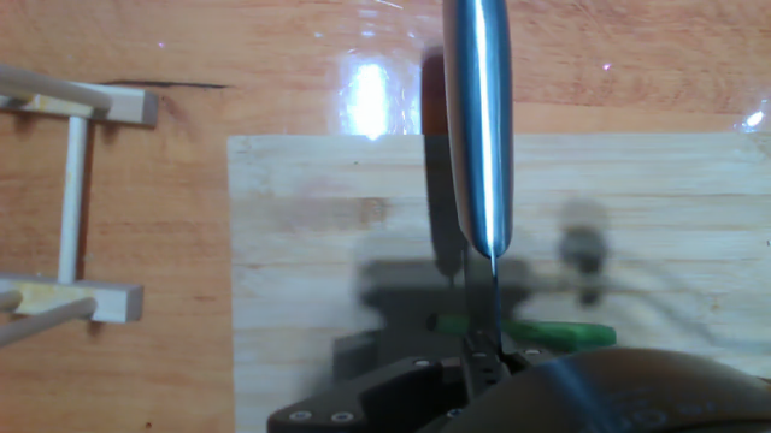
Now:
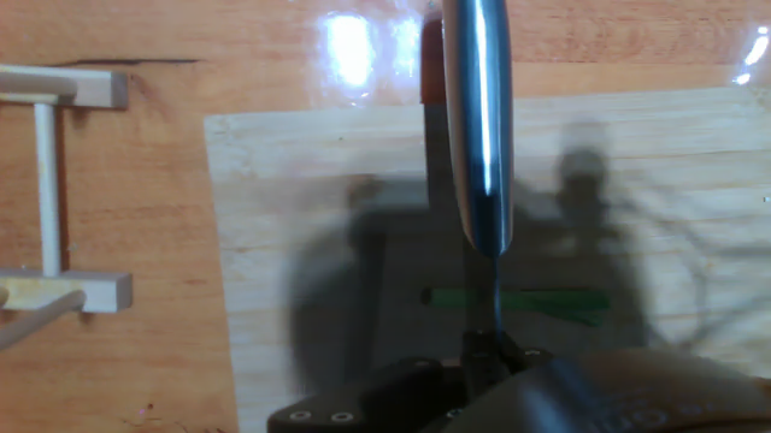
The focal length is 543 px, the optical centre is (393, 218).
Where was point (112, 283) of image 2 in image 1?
[123, 293]
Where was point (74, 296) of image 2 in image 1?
[84, 303]
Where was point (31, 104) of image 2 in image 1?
[67, 117]
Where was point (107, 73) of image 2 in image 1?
[141, 92]
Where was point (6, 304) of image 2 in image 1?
[18, 308]
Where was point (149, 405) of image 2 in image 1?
[148, 424]
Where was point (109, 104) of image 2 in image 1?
[139, 119]
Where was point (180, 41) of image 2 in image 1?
[211, 68]
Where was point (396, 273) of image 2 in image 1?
[403, 298]
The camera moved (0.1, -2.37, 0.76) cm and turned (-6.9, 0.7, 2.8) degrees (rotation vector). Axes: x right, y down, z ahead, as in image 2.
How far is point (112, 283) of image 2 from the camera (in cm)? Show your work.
In image 1: (123, 293)
Lens distortion: small
With the camera's turn undone = (123, 293) rotated by (6.9, -0.7, -2.8) degrees = (120, 241)
Shift in y = 241 - 283 = -42 px
Pixels from centre = 241 - 218 = 23 px
Depth = (focal length × move down - pixels from centre × move ahead) / shift = (543 × (-2.37) - 23 × 0.76) / (-42) = (-1286.91 - 17.48) / (-42) = -1304.39 / (-42) = 31.1 cm
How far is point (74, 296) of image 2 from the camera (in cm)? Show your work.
In image 1: (84, 303)
Lens distortion: small
With the camera's turn undone = (84, 303) rotated by (6.9, -0.7, -2.8) degrees = (82, 252)
Shift in y = 252 - 296 = -44 px
Pixels from centre = 252 - 218 = 34 px
Depth = (focal length × move down - pixels from centre × move ahead) / shift = (543 × (-2.37) - 34 × 0.76) / (-44) = (-1286.91 - 25.84) / (-44) = -1312.75 / (-44) = 29.8 cm
